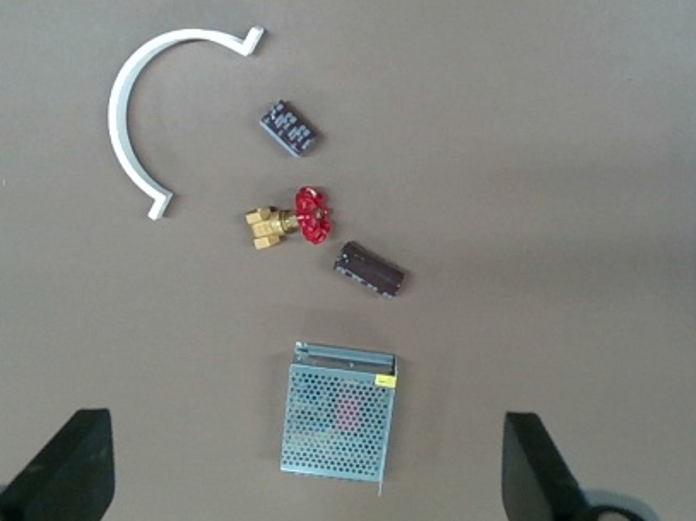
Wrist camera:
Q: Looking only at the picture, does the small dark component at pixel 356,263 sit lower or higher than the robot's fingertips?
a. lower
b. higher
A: b. higher
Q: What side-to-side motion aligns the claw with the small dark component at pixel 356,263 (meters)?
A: right by 0.016m
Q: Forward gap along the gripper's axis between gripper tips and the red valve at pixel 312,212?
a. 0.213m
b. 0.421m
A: b. 0.421m
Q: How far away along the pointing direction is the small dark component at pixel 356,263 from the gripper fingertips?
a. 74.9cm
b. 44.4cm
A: b. 44.4cm
